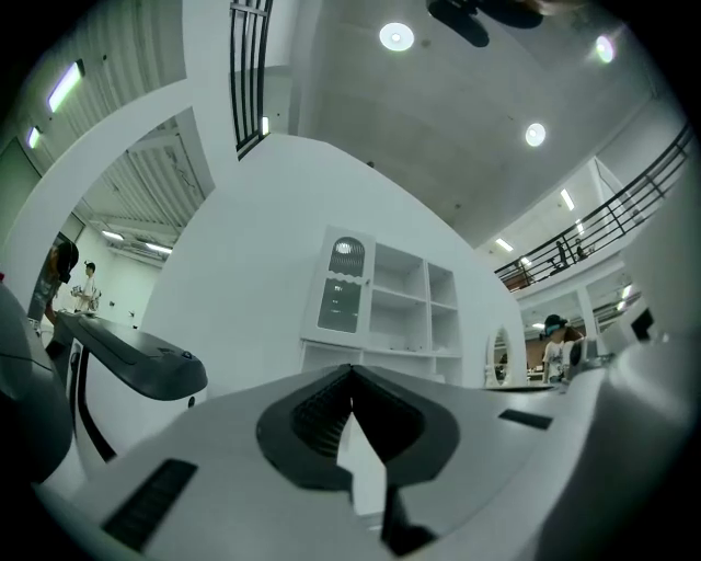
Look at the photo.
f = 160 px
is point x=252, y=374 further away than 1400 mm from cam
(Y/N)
N

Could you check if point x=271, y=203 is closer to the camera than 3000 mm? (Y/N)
Y

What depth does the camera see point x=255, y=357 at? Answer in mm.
790 mm

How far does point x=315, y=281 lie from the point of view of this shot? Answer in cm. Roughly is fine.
79 cm

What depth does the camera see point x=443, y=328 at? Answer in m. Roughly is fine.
1.06 m

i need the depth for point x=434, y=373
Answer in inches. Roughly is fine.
40 in

